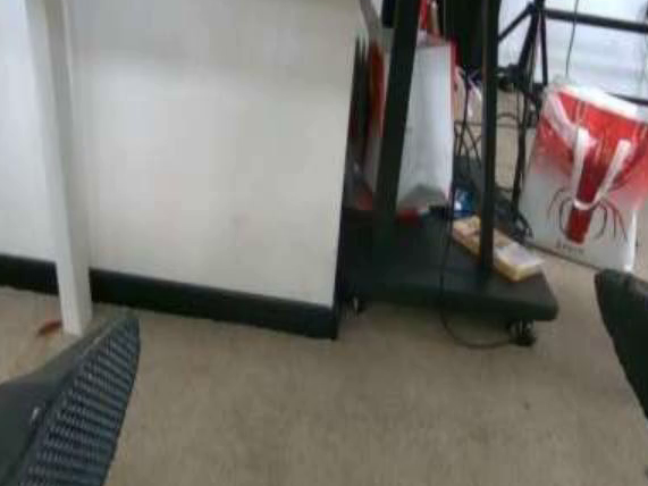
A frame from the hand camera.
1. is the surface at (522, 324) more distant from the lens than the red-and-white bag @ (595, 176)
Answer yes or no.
No.
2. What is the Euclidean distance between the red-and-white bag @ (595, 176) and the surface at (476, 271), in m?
About 0.396 metres.
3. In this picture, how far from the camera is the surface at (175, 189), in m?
About 0.892 metres.
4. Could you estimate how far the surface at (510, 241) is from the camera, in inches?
About 44.5 inches.
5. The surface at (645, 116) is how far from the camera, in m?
About 1.210 metres.
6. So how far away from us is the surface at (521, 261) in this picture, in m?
About 1.057 metres.
